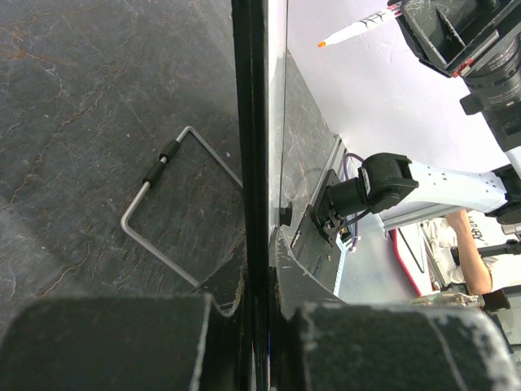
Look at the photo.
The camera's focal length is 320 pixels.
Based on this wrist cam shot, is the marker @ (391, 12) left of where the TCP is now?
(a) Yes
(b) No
b
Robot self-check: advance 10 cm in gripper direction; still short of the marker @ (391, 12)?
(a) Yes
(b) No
a
